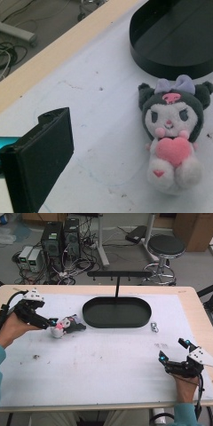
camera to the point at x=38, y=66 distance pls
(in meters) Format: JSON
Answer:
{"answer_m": 0.37}
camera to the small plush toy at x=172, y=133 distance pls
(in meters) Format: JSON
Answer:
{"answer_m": 0.17}
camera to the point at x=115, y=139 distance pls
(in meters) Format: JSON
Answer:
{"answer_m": 0.23}
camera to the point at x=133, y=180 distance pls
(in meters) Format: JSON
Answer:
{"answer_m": 0.21}
